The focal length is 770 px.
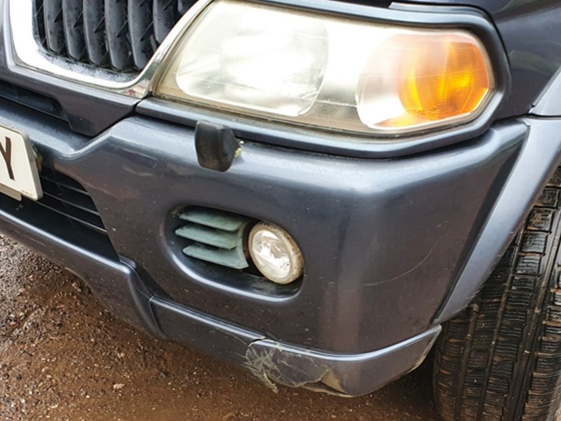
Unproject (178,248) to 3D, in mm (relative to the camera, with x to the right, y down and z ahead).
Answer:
(-190, 72, 1426)

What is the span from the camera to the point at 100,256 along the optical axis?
153 cm

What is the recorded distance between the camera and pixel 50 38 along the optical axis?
5.01 feet

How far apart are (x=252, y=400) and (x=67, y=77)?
40.7 inches

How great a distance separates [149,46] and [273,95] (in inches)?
10.8

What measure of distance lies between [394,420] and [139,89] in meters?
1.17

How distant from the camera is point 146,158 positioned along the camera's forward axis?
1.36m

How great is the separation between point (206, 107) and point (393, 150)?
0.34 metres

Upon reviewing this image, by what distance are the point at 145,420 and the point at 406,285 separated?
948 mm

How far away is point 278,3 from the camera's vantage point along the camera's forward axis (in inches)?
51.5

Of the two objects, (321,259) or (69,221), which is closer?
(321,259)

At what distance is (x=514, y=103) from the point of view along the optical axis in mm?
1388

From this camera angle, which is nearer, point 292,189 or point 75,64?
point 292,189

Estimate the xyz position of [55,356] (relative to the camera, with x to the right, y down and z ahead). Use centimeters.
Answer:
(-64, 42, 218)

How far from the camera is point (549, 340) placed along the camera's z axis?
1.68m

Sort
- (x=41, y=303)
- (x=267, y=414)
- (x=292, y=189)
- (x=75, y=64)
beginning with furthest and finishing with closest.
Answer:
(x=41, y=303) > (x=267, y=414) > (x=75, y=64) > (x=292, y=189)

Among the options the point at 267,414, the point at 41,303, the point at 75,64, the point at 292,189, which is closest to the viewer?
the point at 292,189

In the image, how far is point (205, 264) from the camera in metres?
1.43

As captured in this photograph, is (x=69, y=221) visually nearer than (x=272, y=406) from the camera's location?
Yes

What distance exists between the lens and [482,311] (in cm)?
169

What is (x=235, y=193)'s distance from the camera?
4.26 feet

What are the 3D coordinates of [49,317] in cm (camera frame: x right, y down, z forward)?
(-71, 33, 235)

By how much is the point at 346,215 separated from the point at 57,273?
159 centimetres
